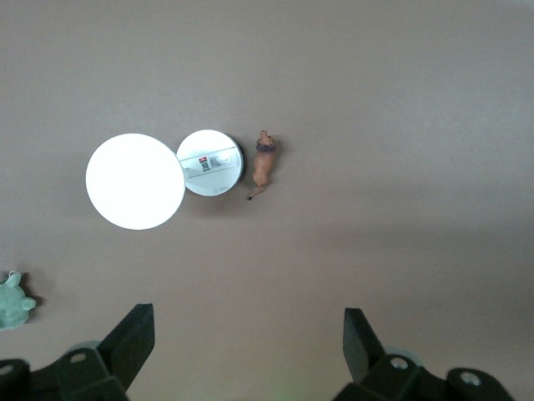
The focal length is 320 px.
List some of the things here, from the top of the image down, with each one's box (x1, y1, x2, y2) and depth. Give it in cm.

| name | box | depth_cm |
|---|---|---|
| white round disc | [177, 129, 243, 196] | 58.3 |
| brown toy animal | [248, 130, 276, 200] | 52.7 |
| white round disc | [86, 134, 185, 230] | 38.9 |
| teal plush toy | [0, 272, 37, 330] | 62.8 |

